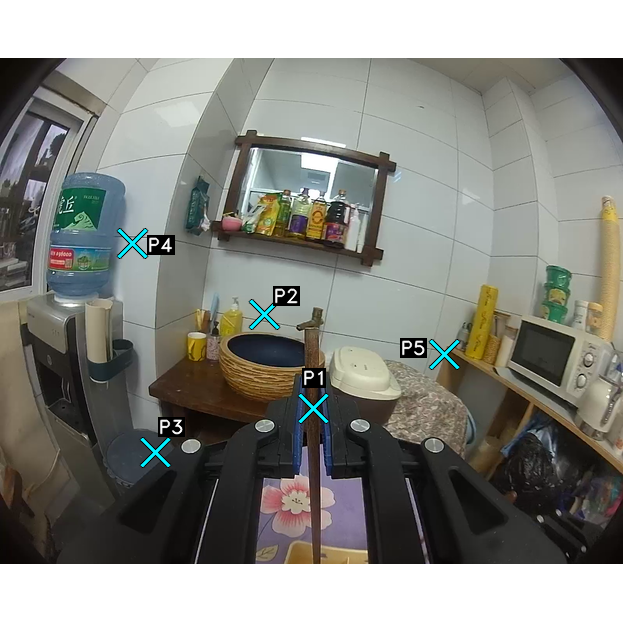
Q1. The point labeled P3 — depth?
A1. 0.620 metres.

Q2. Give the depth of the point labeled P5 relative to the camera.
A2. 1.161 metres.

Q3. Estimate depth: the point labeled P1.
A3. 0.112 metres.

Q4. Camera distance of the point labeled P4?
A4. 0.606 metres.

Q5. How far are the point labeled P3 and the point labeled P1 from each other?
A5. 0.875 metres.

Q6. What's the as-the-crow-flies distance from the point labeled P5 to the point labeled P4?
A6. 1.506 metres.

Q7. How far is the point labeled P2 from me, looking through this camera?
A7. 1.076 metres.

